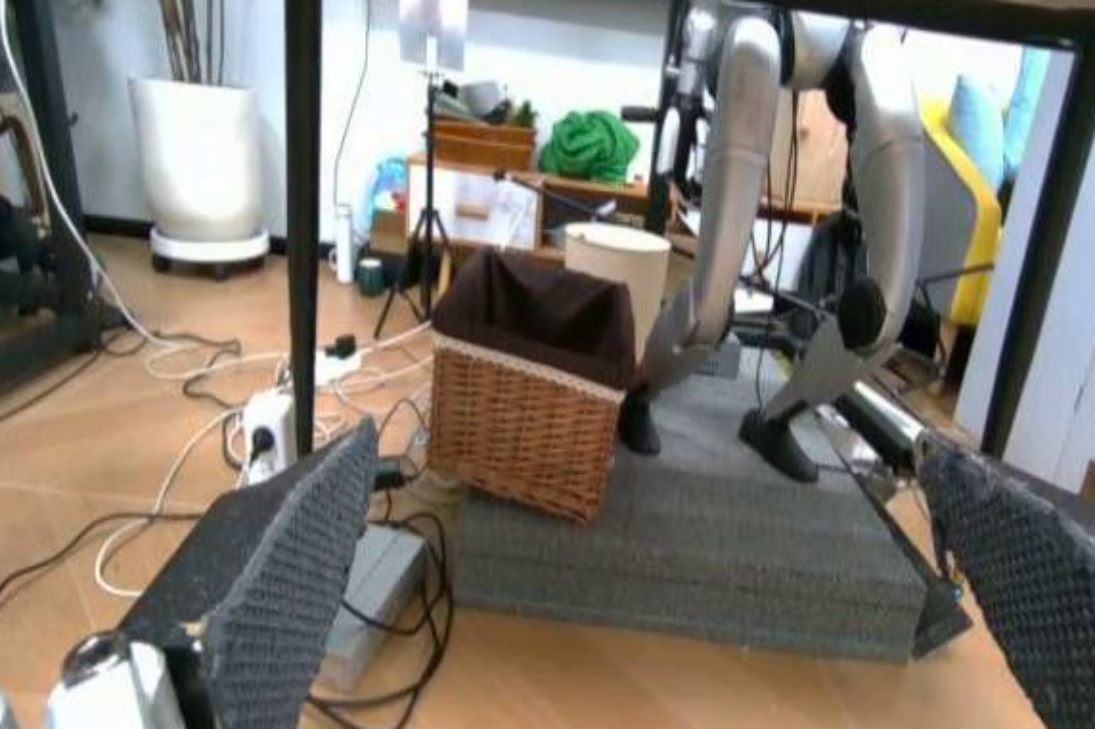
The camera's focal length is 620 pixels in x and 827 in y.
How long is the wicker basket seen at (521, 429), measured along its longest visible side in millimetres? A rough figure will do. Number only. 286
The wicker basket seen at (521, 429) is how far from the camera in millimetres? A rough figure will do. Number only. 967
